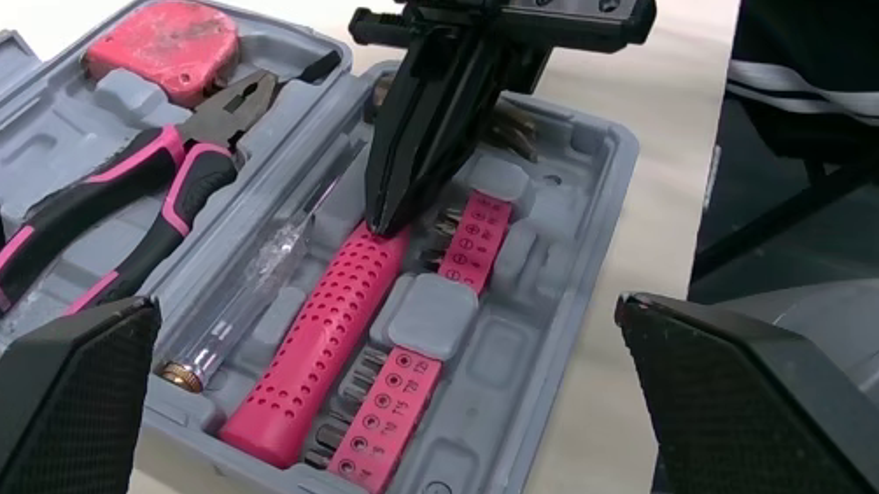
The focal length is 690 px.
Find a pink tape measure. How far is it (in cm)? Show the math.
Pixel: (168, 44)
Endpoints: (108, 30), (229, 66)
Size in pixels = √((229 - 108)² + (66 - 30)²) = 126 px
Physical size ≈ 5.9 cm
Depth = focal length × physical size / size in pixels = 690 × 5.9 / 126 = 32.3 cm
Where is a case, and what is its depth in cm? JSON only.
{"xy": [571, 268], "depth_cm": 23.7}
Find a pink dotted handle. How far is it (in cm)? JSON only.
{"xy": [314, 354], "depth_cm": 21.0}
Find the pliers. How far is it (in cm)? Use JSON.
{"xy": [112, 200], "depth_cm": 25.7}
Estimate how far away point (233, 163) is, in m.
0.266
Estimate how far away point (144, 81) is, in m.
0.300
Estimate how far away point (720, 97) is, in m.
0.326
